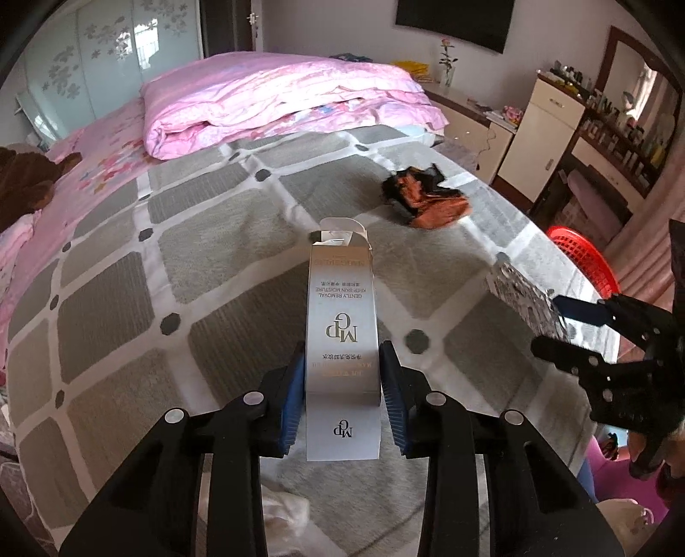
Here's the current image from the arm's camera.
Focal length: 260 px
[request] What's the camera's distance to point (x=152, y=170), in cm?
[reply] Somewhere near 27.4cm.
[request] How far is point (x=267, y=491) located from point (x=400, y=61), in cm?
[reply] Around 219.5cm.
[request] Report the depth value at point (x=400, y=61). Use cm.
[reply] The camera is 136.9cm from point (x=400, y=61).
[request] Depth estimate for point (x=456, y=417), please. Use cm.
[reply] Estimated at 6.5cm.
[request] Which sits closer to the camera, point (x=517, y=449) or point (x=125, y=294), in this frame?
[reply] Point (x=517, y=449) is closest.
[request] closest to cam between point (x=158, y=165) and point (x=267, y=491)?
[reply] That would be point (x=267, y=491).
